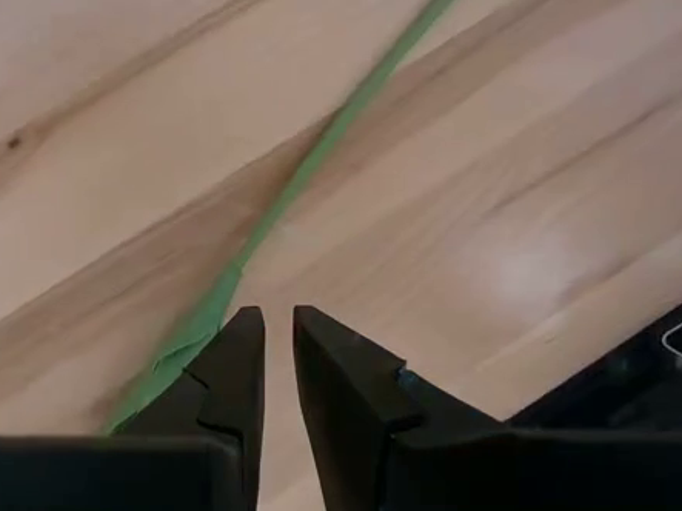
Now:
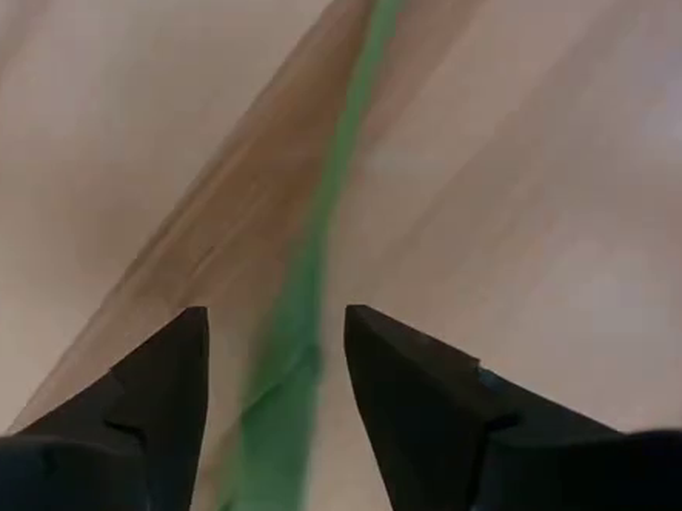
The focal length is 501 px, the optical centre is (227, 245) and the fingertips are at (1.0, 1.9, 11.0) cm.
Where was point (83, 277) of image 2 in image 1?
[86, 240]
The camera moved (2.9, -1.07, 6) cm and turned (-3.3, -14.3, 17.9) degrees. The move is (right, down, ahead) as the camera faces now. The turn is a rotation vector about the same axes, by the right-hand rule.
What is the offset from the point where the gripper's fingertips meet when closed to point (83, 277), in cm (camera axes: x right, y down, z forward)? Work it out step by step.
Match in image 1: (86, 240)
Lens distortion: small
Without the rotation = (86, 240) rotated by (3.3, 14.3, -17.9) degrees = (213, 235)
Shift in x = 213 - 83 = 130 px
Pixels from centre = 213 - 227 = -14 px
Depth = (focal length * move right - pixels from centre * move ahead) / shift = (501 * 2.9 - (-14) * 6) / 130 = (1452.9 - (-84)) / 130 = 1536.9 / 130 = 11.8 cm
Right of the camera = (x - centre x) * depth / focal length = (83 - 227) * 11.8 / 501 = -3.4 cm
Down from the camera = (y - centre y) * depth / focal length = (277 - 245) * 11.8 / 501 = 0.8 cm
From the fingertips = (right, down, depth) - fingertips = (-3.4, 0.8, 11.8) - (1.0, 1.9, 11.0) = (-4.4, -1.1, 0.8) cm
Between the fingers? maybe
